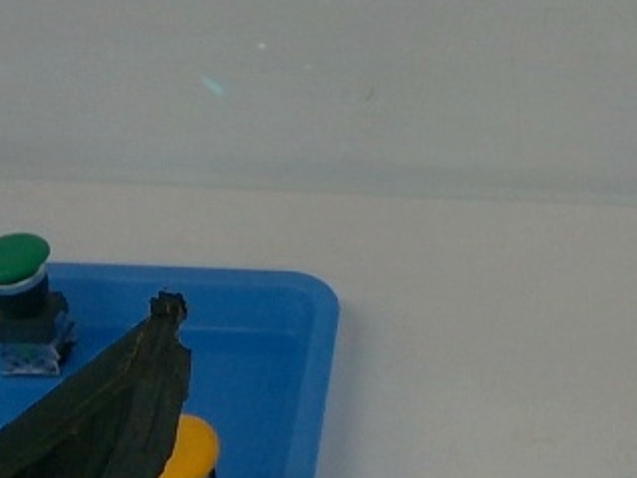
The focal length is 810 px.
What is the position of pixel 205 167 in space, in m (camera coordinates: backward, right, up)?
(-0.676, -0.090, 0.059)

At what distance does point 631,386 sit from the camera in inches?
18.23

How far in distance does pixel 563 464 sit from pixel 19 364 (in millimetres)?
298

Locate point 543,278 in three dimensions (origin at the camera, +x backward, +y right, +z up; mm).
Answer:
(-552, 157, -28)

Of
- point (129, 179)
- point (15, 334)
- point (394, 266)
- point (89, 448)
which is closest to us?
point (89, 448)

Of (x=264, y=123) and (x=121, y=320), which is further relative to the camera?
(x=264, y=123)

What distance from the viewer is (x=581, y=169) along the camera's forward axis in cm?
62.4

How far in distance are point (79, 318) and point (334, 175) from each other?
0.23 metres

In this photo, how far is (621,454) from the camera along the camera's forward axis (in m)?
0.42

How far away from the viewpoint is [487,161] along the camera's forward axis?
0.63m

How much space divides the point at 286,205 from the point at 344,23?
0.495ft

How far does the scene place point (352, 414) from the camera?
45.7 cm

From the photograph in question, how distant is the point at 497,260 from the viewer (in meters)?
0.57

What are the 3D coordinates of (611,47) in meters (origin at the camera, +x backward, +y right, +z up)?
(-0.589, 0.226, 0.148)

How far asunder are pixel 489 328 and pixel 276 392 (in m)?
0.14

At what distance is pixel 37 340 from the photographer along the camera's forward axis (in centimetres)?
46.3

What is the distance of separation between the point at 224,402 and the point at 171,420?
37.3 centimetres

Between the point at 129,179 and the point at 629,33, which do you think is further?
the point at 129,179

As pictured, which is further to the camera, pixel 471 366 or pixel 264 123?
pixel 264 123

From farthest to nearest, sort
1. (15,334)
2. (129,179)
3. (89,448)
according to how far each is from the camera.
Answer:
(129,179) > (15,334) > (89,448)

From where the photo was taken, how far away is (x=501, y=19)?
1.951ft

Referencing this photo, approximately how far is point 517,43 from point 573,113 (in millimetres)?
72

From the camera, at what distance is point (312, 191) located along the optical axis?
0.67 m
